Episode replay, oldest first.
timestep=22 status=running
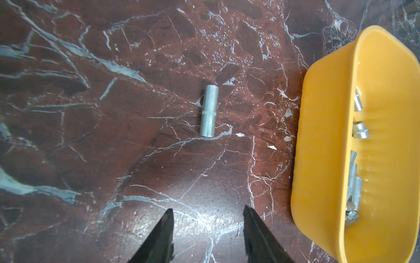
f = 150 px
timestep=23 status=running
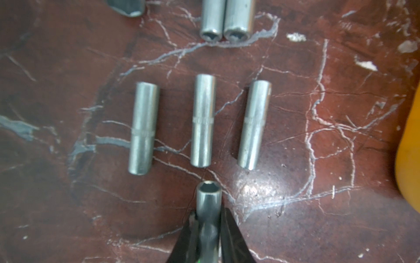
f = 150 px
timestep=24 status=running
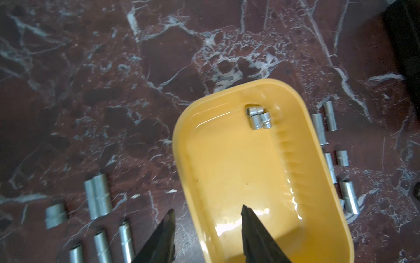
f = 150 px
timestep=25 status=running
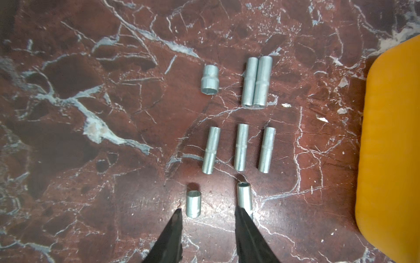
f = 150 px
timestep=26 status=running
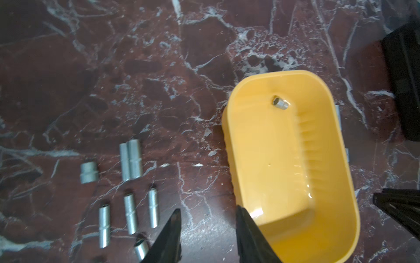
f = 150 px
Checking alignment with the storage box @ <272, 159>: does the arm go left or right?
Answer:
Right
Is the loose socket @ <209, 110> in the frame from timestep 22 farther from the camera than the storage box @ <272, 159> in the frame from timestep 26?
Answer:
No
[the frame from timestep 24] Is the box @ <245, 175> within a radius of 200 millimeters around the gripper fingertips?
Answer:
Yes
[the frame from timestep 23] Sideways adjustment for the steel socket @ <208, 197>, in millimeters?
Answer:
1 millimeter to the left
